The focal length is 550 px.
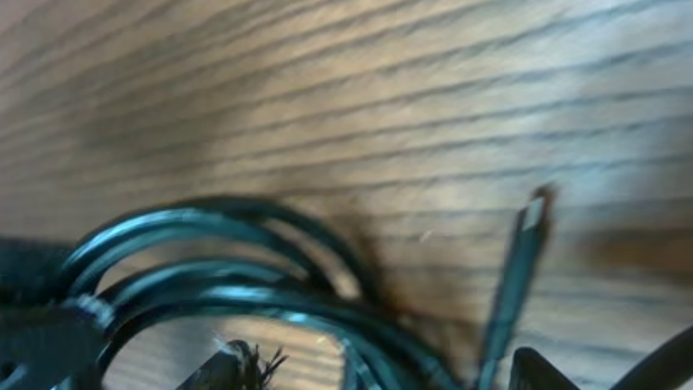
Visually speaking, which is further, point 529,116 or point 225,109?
point 225,109

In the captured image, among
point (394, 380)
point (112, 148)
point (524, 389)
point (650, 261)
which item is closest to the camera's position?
point (524, 389)

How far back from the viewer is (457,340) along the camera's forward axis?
13.8cm

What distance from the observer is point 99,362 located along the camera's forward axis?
0.479ft

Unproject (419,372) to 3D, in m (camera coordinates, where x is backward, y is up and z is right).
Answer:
(-0.138, -0.045, 0.019)

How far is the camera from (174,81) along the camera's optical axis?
0.601 feet

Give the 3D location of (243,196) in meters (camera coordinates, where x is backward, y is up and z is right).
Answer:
(-0.172, 0.000, -0.031)

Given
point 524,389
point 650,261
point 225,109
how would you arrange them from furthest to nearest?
point 225,109
point 650,261
point 524,389

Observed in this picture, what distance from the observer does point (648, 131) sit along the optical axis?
107 millimetres

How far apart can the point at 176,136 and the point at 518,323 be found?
4.88 inches

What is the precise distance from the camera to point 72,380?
0.139 m

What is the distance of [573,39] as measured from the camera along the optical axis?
11.3 cm

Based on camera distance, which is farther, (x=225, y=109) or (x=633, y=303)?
(x=225, y=109)

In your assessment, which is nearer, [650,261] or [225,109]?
[650,261]

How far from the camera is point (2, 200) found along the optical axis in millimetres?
252

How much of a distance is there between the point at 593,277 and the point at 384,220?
0.177 feet

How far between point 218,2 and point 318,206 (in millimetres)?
71

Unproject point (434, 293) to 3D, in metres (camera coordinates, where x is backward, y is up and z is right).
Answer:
(-0.140, -0.025, 0.023)

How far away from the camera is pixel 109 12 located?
19.7 centimetres

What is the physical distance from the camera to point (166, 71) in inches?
7.27

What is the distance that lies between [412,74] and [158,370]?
0.475 feet

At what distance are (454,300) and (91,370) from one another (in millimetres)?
92
